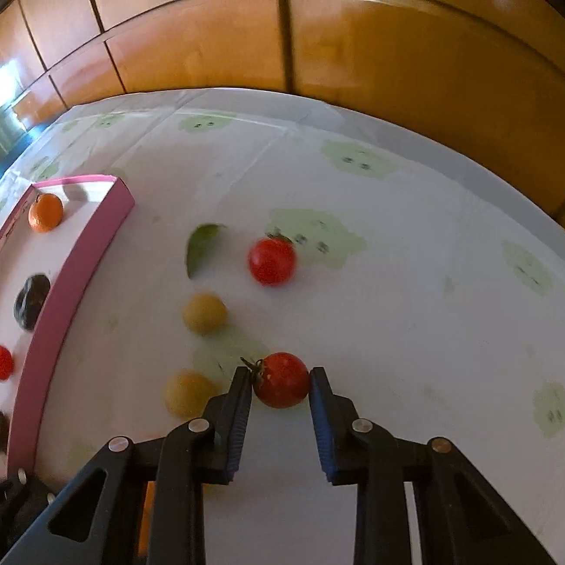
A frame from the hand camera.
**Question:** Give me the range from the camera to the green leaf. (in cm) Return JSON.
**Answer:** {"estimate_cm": 16.5}

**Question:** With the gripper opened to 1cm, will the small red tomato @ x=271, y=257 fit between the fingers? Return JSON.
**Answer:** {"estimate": false}

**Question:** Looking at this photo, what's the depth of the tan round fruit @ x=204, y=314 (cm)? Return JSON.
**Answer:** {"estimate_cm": 14.1}

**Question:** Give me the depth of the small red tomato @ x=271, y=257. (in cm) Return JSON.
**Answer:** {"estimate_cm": 14.7}

